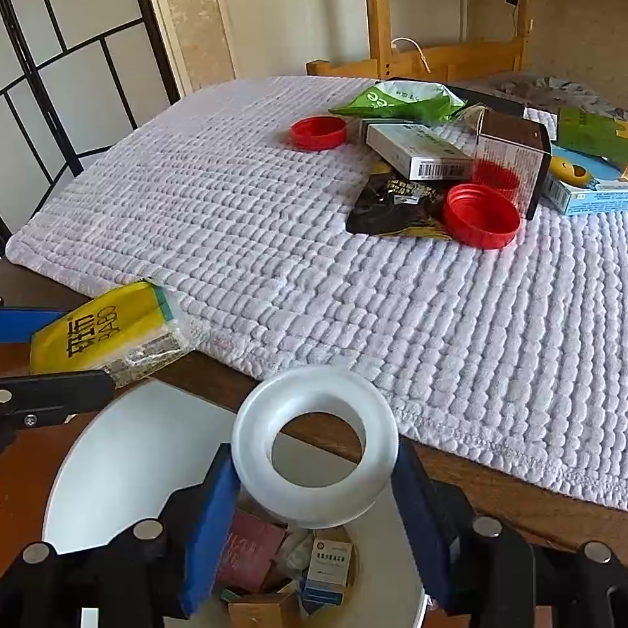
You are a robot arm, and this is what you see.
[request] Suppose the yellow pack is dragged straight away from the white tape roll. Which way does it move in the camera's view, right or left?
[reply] Left.
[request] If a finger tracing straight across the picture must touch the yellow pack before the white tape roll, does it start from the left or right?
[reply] Left.
